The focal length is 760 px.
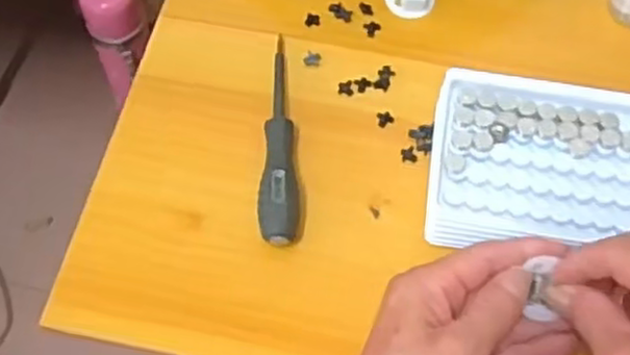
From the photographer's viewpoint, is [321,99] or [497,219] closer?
[497,219]

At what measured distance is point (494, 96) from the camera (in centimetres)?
43.3

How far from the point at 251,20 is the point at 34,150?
2.242 feet

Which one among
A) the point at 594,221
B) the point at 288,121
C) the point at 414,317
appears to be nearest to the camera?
the point at 414,317

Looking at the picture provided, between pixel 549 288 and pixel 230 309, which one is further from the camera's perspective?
pixel 230 309

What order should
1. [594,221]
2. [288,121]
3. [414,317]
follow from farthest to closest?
[288,121] → [594,221] → [414,317]

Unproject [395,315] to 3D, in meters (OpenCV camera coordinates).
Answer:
(0.037, 0.064, 0.348)

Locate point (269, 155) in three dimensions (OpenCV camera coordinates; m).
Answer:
(-0.027, -0.013, 0.441)

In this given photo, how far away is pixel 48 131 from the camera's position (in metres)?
1.081

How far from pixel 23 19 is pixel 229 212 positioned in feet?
2.307

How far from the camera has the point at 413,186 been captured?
1.466 ft

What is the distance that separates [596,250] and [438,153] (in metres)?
0.108

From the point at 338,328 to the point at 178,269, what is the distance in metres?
0.096

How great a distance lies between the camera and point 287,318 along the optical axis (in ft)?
1.406

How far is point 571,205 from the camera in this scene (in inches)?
16.08

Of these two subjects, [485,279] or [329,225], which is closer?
[485,279]

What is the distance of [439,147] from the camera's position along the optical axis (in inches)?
16.79

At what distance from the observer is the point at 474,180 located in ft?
1.359

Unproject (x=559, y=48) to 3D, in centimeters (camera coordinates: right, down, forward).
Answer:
(16.0, -8.4, 49.4)

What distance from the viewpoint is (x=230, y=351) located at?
0.422m

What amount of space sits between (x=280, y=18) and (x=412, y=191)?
0.477ft

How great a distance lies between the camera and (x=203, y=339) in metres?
0.420

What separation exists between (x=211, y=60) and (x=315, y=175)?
9.9 cm
